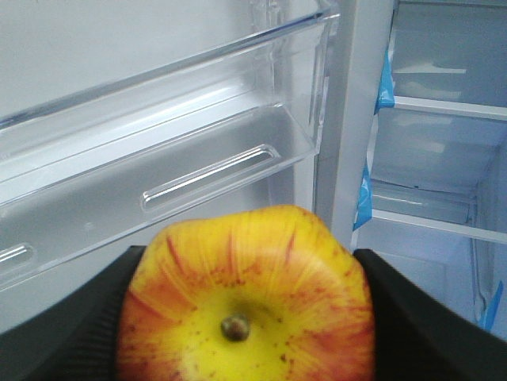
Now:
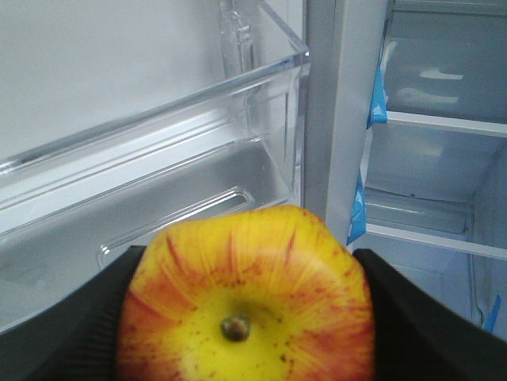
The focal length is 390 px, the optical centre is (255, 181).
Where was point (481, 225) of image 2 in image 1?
[483, 215]
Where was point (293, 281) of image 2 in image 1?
moved
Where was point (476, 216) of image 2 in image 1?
[479, 207]
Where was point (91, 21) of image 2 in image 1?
out of view
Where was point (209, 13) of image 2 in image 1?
out of view
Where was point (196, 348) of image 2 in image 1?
on the gripper
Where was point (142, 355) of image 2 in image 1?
on the gripper
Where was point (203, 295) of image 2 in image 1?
moved
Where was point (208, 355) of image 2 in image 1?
on the gripper
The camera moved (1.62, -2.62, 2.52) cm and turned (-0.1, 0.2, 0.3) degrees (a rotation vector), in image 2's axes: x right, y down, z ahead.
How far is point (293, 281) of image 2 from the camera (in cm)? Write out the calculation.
In image 1: it moved, so can't triangulate
Estimated depth ≈ 8.4 cm
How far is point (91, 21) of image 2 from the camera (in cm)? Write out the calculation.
In image 1: out of view, so can't triangulate
Estimated depth ≈ 23.8 cm
